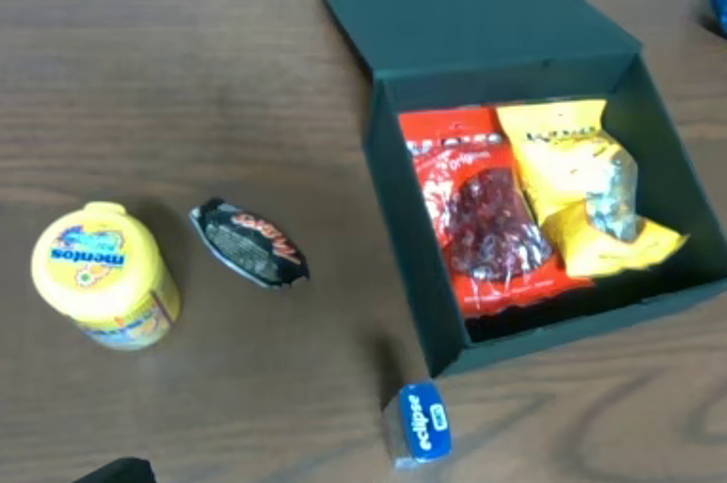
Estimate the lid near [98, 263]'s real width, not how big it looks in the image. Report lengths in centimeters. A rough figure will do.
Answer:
about 6 cm
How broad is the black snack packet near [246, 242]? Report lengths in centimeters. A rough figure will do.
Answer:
about 4 cm
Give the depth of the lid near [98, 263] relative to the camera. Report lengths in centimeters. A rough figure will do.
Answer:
about 29 cm
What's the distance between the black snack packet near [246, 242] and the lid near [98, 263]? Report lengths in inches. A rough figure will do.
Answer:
about 4 in
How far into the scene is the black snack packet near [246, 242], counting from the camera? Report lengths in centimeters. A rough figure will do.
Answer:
about 39 cm
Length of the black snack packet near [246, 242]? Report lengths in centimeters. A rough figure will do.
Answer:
about 8 cm
